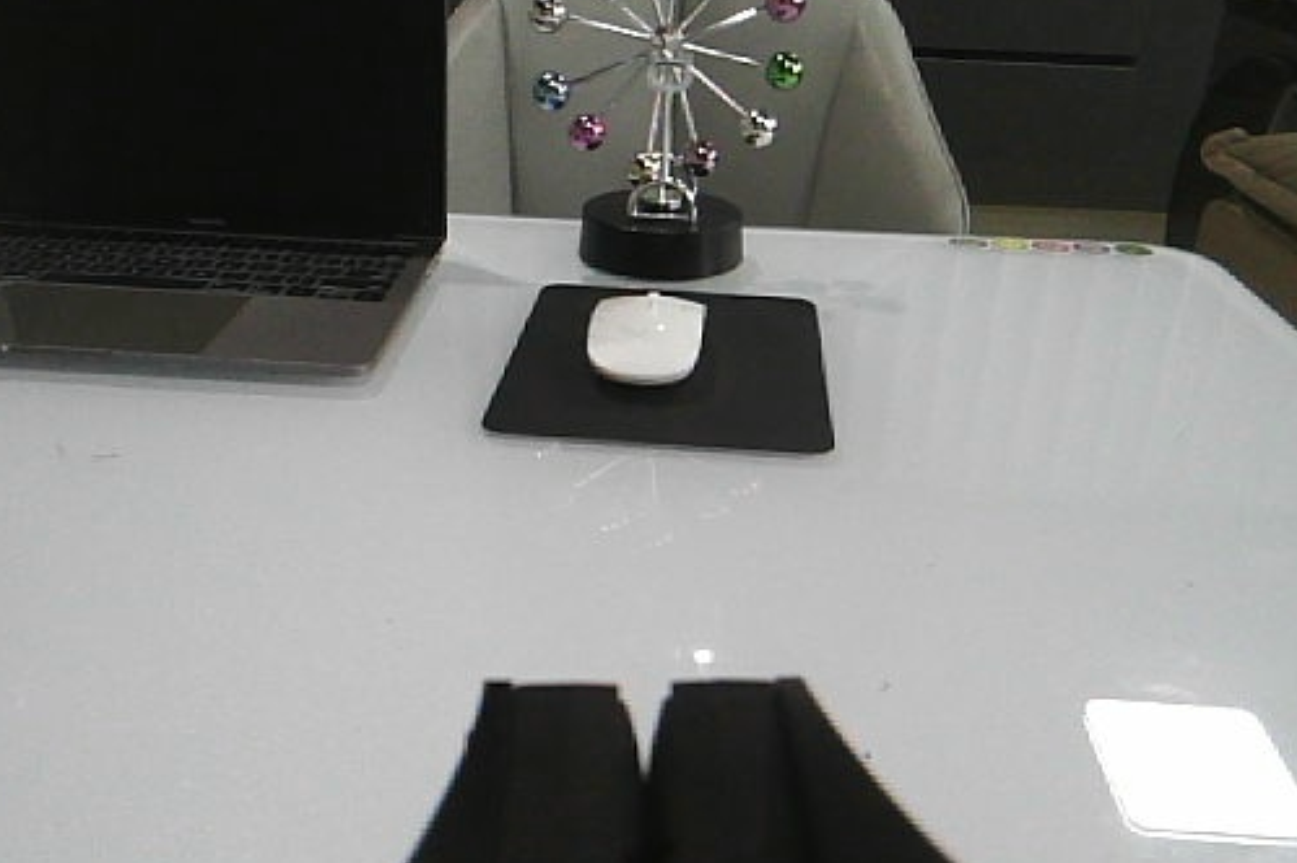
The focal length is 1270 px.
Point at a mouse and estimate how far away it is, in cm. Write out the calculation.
Location: (645, 341)
Edges: (587, 331), (701, 345)
Apparent size = √((701 − 587)² + (345 − 331)²) = 115 px
Real size ≈ 5.7 cm
Distance from the camera = focal length × real size ÷ apparent size = 1270 × 5.7 ÷ 115 = 62.9 cm
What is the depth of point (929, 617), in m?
0.454
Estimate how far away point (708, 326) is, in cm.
70.8
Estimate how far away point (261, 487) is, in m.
0.542
